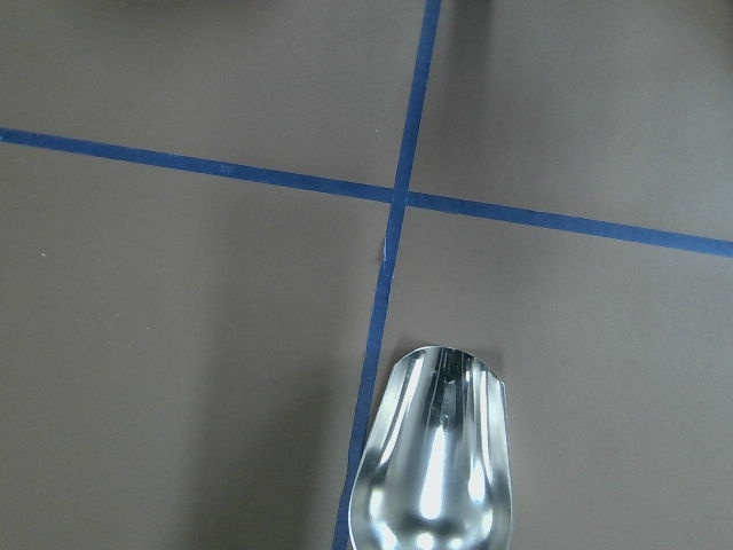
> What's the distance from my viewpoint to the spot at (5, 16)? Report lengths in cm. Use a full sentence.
The camera is separated from the spot at (5, 16) by 37.6 cm.
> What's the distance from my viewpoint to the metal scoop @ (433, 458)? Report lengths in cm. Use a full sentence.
The camera is separated from the metal scoop @ (433, 458) by 33.2 cm.
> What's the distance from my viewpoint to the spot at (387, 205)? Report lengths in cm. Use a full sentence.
The camera is separated from the spot at (387, 205) by 35.6 cm.
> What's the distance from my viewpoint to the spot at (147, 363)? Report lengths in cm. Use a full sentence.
The camera is separated from the spot at (147, 363) by 36.9 cm.
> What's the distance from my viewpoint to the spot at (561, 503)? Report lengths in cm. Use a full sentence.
The camera is separated from the spot at (561, 503) by 35.1 cm.
